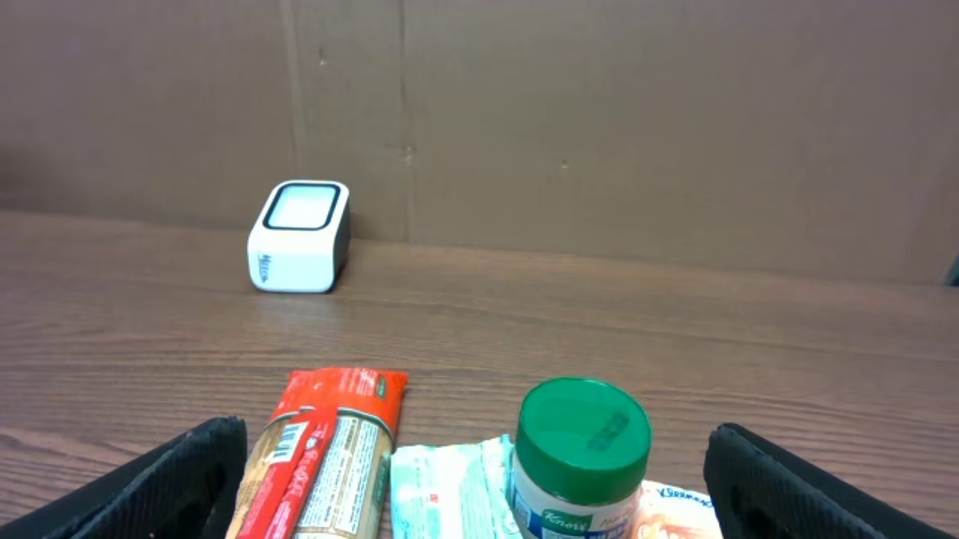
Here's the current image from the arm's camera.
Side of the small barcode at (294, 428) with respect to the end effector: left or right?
left
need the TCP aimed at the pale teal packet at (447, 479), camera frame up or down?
down
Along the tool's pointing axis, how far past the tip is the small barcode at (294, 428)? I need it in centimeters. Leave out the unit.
15.0
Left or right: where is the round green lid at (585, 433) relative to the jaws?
right
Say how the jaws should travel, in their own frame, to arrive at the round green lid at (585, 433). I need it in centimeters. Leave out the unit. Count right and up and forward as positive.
[5.2, -9.7, 10.7]
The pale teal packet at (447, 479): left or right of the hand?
left
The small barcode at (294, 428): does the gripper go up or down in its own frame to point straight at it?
down
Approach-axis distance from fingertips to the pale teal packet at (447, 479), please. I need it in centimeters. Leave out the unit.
13.0
